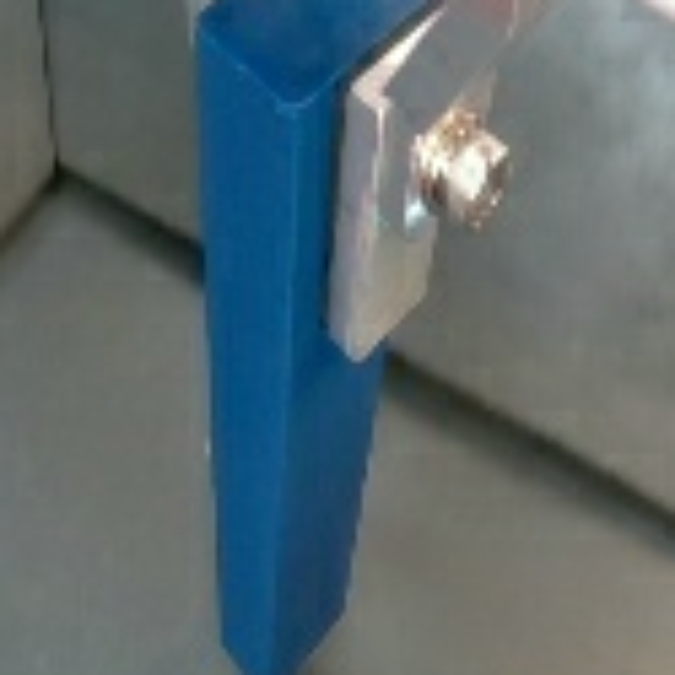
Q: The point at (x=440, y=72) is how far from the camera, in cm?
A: The camera is 12.0 centimetres from the point at (x=440, y=72).
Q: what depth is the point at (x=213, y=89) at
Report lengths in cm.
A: Approximately 13.5 centimetres.
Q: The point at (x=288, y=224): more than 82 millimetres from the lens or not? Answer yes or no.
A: Yes
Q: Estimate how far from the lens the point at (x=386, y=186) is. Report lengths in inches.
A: About 5.1 inches.
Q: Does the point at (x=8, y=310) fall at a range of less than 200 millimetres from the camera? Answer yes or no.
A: No
